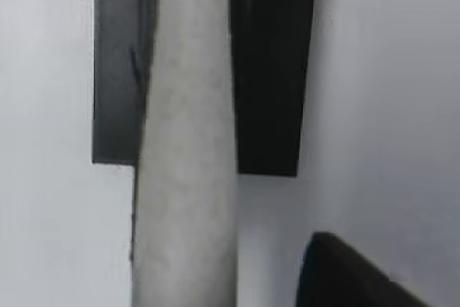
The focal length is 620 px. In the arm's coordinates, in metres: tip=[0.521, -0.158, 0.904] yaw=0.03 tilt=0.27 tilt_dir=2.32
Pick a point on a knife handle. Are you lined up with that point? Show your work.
Knife handle: at (184, 182)
Spot straight below the gripper: (194, 152)
Offset right in the image ~ 0.010 m
Offset up in the image ~ 0.027 m (as if seen from straight overhead; perspective puts the point's pixel below the landing spot)
Image right, in the arm's axes = (cos(yaw), sin(yaw)) = (cos(0.03), sin(0.03)) = (1.000, 0.030)
Image up, in the arm's axes = (-sin(yaw), cos(yaw)) = (-0.030, 1.000)
Move = offset right * image right + offset up * image up = 0.010 * (1.000, 0.030) + 0.027 * (-0.030, 1.000) = (0.009, 0.027) m
New position = tip + move = (0.521, -0.158) + (0.009, 0.027) = (0.530, -0.131) m
Distance to move = sqrt(0.009**2 + 0.027**2) = 0.028 m
Lined up (within 0.02 m)? 0.028 >= 0.02, so no
